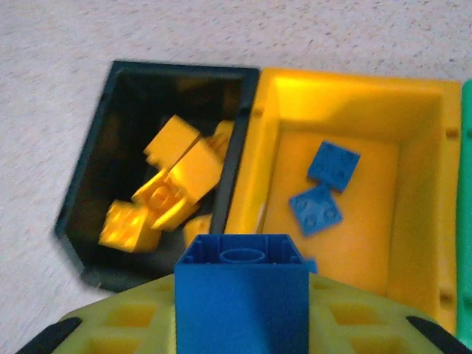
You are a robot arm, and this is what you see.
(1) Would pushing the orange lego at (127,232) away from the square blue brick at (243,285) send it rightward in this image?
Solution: no
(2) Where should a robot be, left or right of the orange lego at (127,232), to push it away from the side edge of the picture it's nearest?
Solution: left
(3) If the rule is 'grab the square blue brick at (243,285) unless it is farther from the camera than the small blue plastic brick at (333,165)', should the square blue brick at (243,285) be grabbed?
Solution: yes
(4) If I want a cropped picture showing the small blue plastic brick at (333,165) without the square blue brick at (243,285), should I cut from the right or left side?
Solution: left
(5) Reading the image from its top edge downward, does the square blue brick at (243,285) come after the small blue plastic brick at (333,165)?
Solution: yes
